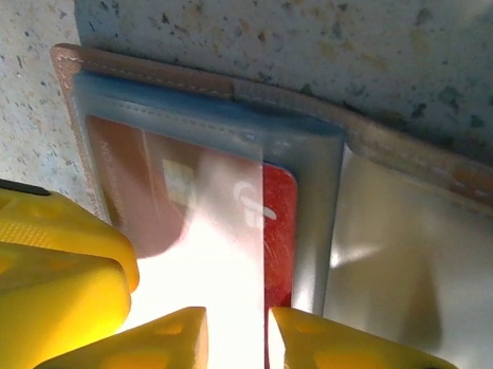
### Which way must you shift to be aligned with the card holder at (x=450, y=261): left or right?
Easy: right.

